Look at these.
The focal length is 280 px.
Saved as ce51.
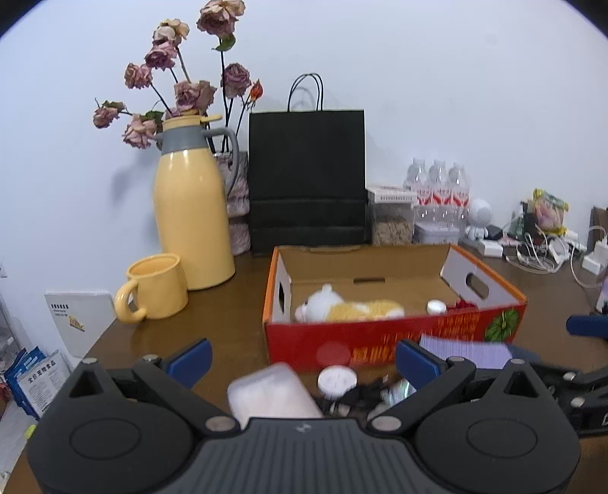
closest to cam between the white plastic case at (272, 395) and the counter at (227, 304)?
The white plastic case is closer to the camera.
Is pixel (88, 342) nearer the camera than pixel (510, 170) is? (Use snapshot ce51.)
nope
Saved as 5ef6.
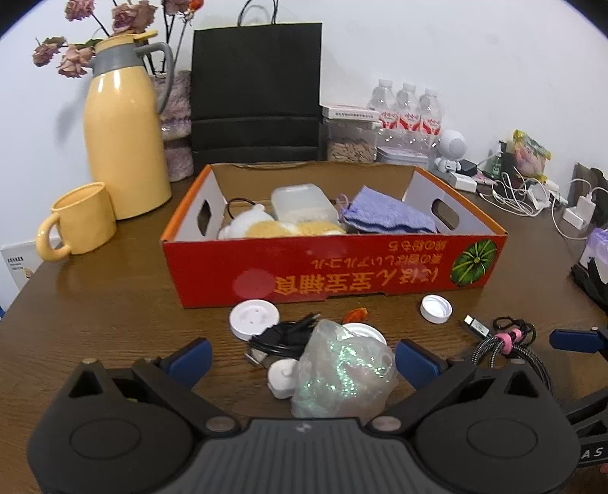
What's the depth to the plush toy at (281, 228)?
Maybe 9.6in.
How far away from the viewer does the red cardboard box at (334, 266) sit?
It's 9.1in away.
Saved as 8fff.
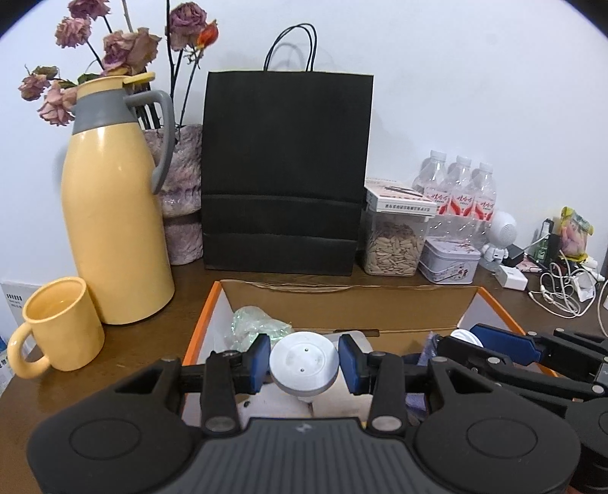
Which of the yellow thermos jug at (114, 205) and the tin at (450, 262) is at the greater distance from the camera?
The tin, it's more distant.
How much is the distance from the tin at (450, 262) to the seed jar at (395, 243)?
My estimate is 4.4in.
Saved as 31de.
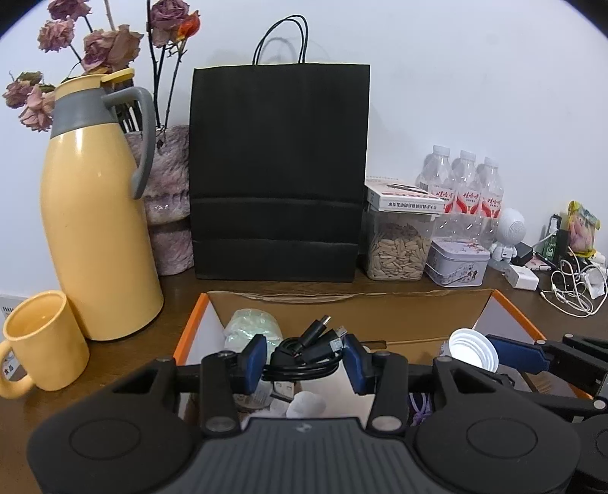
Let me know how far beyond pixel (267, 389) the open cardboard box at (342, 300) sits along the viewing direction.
Depth difference is 3.3in.
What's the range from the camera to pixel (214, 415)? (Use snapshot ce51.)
Pixel (214, 415) sits about 2.5in away.
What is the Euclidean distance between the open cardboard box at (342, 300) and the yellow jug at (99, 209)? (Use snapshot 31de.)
They're about 10.7in apart.
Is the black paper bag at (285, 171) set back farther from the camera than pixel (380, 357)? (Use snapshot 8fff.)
yep
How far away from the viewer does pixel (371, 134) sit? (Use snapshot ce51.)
Close to 25.4in.
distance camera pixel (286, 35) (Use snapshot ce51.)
Roughly 20.9in.
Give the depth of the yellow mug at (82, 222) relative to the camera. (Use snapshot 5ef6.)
It's about 11.5in away.
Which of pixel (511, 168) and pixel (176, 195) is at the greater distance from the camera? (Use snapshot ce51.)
The more distant is pixel (511, 168).
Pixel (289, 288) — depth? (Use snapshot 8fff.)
It's about 12.1in away.
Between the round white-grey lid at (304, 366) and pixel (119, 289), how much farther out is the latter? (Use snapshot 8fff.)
Approximately 6.5in.
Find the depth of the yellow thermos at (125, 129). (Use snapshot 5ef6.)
12.6in, roughly.
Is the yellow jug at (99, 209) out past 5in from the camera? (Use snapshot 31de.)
yep
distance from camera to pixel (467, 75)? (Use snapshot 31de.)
15.1in or so.
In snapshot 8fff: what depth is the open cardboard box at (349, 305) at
About 12.7in from the camera.
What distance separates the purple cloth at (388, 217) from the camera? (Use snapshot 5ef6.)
Looks like 10.6in.
